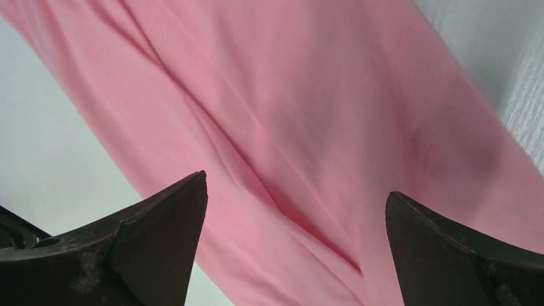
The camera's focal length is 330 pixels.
From the end effector fingertips to the pink cloth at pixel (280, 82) it is 7cm.
